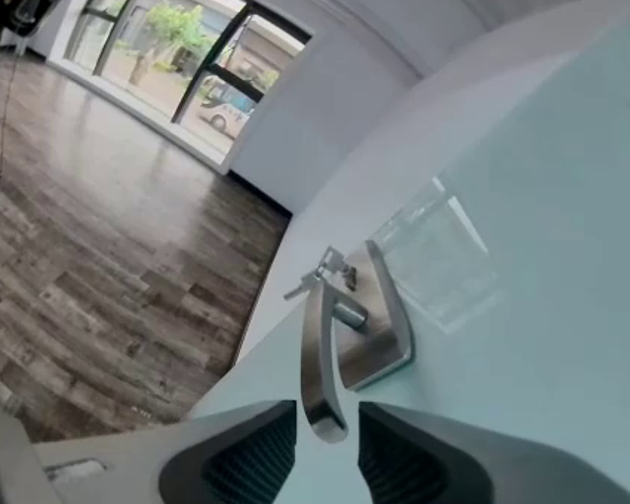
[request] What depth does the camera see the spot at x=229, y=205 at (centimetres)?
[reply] 210.5cm
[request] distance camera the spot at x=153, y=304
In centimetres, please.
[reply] 99.9cm
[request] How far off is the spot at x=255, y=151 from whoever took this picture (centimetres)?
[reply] 234.4cm
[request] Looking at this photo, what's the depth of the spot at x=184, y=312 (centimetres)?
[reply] 109.3cm
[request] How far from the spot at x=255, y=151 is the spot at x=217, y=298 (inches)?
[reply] 67.6in
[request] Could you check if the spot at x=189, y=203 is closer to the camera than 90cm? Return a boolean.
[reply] false
